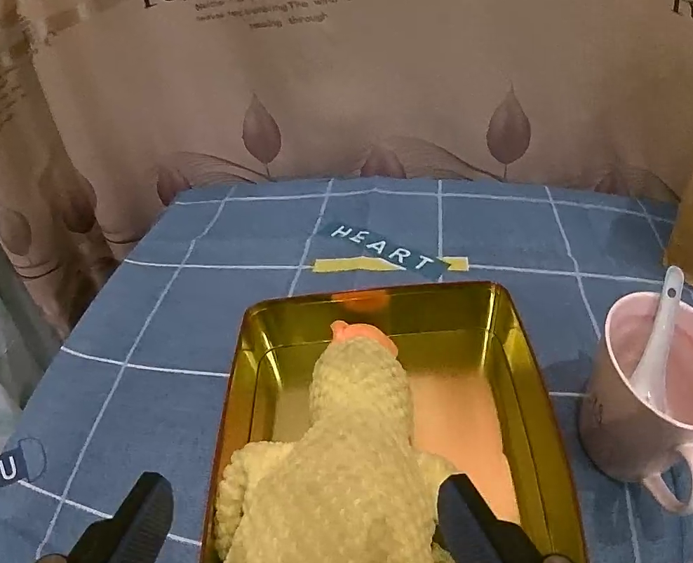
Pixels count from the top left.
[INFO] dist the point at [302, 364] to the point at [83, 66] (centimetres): 43.3
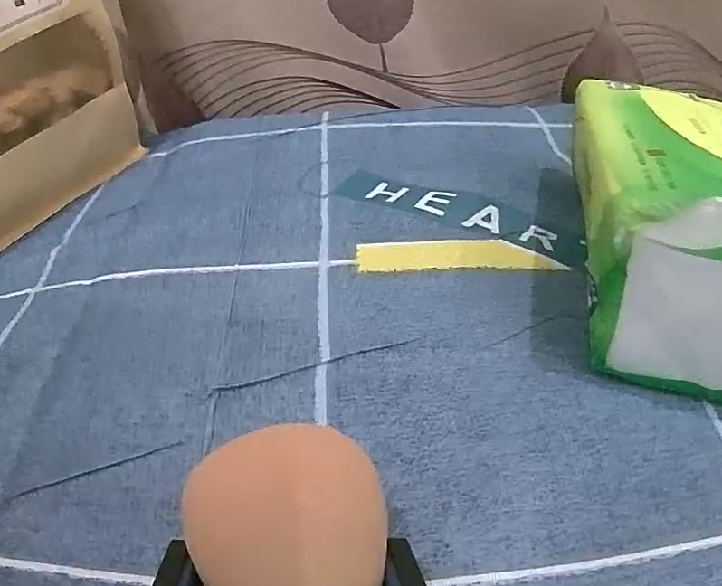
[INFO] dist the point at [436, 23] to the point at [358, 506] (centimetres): 30.2
